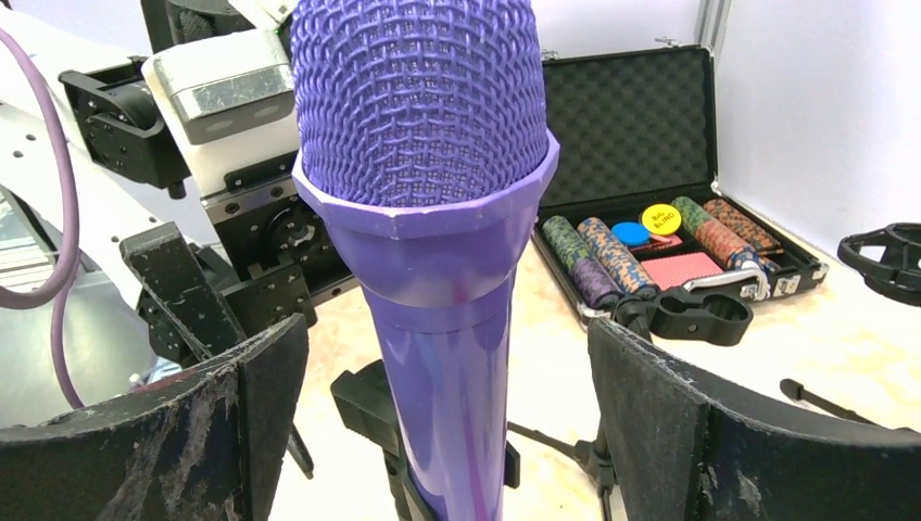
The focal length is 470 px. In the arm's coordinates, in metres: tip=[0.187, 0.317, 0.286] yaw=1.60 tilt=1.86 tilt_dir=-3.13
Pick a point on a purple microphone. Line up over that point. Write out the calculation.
Purple microphone: at (427, 163)
Going straight down, the gripper lands: below the image
Gap right in the image ≈ 0.001 m
Gap up in the image ≈ -0.039 m, ignoring height (the point only appears above the landing spot because of the viewpoint)
Image right, in the arm's axes = (cos(yaw), sin(yaw)) = (cos(1.60), sin(1.60)) = (-0.029, 1.000)
Image up, in the arm's axes = (-sin(yaw), cos(yaw)) = (-1.000, -0.029)
Move = gap right × image right + gap up × image up = 0.001 × (-0.029, 1.000) + (-0.039) × (-1.000, -0.029) = (0.039, 0.002) m
New position = tip + move = (0.187, 0.317) + (0.039, 0.002) = (0.226, 0.319) m
Length of the move = √(0.039² + 0.002²) = 0.039 m
Lined up before moving (within 0.02 m)? 0.039 ≥ 0.02, so no
